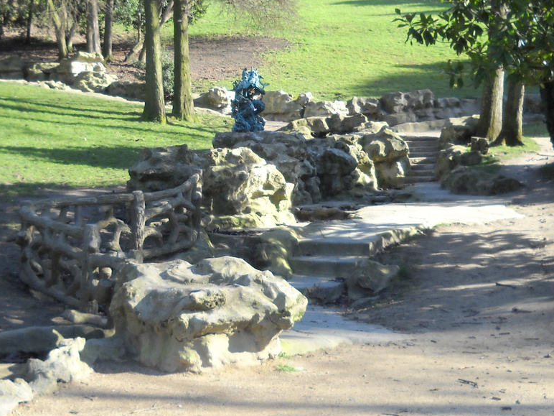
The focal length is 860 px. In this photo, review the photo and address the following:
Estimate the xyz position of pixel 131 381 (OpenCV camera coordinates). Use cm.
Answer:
(-97, 116, 576)

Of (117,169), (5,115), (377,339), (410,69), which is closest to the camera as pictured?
(377,339)

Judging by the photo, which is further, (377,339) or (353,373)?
(377,339)

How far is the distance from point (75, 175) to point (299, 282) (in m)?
5.40

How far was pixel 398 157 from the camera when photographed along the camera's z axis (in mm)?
16549

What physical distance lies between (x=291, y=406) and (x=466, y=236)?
6.41 meters

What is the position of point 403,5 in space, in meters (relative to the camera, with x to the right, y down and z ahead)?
(6.57, -10.52, 44.33)

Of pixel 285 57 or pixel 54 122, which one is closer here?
pixel 54 122

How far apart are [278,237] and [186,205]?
120 cm

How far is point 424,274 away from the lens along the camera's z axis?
984cm

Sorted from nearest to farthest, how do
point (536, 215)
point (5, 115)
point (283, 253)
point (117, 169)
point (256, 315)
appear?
point (256, 315) → point (283, 253) → point (536, 215) → point (117, 169) → point (5, 115)

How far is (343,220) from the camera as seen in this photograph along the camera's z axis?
12359mm

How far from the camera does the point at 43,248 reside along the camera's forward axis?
343 inches

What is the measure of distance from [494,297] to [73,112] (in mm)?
14327

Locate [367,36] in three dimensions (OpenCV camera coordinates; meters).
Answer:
(4.17, -7.96, 39.58)

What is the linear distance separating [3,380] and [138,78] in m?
24.4

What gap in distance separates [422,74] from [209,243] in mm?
24145

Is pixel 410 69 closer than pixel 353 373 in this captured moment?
No

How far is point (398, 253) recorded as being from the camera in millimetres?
10612

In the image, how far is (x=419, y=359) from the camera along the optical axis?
6730 millimetres

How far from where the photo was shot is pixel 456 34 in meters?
8.76

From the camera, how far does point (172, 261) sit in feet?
23.6

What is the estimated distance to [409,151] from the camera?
18.5m
